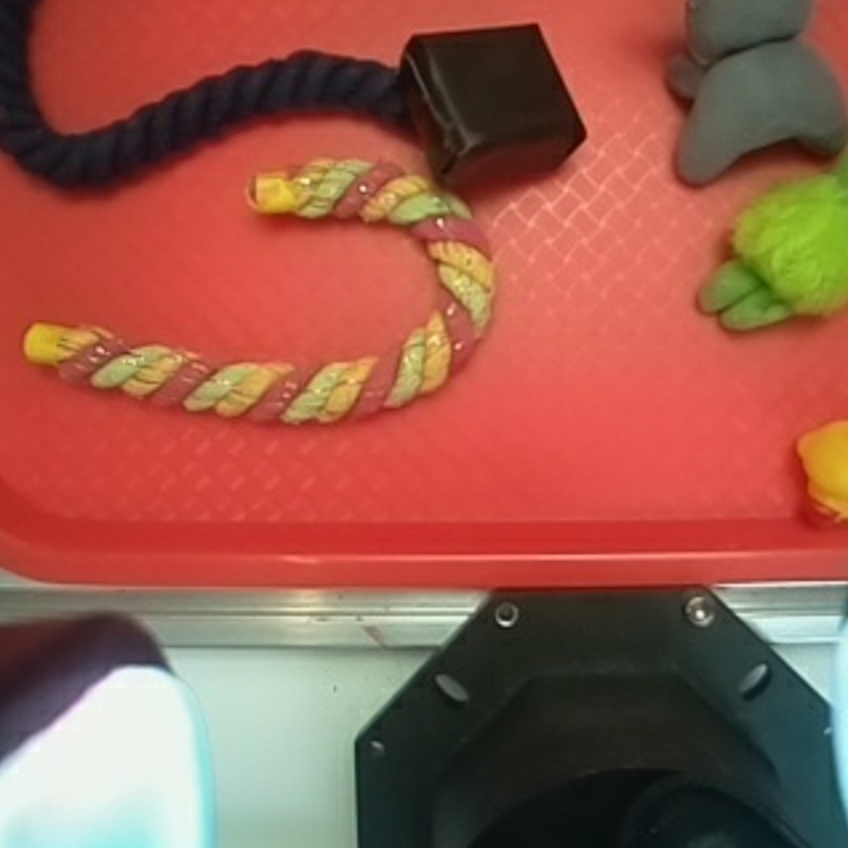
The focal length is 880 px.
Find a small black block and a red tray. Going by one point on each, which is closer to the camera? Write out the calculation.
Small black block: pixel (492, 102), depth ≈ 25.3 cm
Red tray: pixel (521, 497), depth ≈ 28.4 cm
Depths: 25.3 < 28.4
Answer: small black block
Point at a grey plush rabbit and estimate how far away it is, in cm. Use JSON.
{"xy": [758, 70], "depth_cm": 27.0}
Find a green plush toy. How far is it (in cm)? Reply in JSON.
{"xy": [820, 236], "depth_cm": 26.6}
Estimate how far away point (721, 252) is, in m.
0.29
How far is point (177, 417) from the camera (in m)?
0.28
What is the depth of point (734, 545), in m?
0.28
